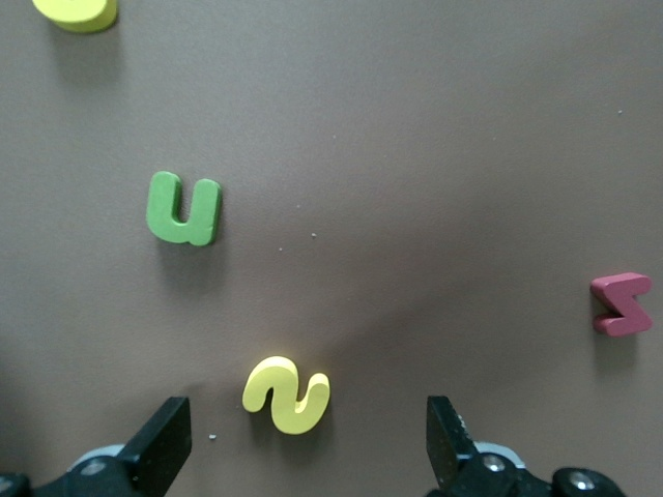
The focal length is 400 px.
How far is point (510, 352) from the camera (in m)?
0.169
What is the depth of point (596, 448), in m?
0.179
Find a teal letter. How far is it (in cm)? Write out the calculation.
Position in the image: (199, 230)
Edge pixels: (147, 203), (216, 214)
Size in the image = √((216 - 147)² + (214 - 203)²) = 70 px
Actual size ≈ 2.4 cm
Distance from the camera = focal length · actual size / size in the image = 400 · 2.4 / 70 = 13.7 cm
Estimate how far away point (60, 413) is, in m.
0.147
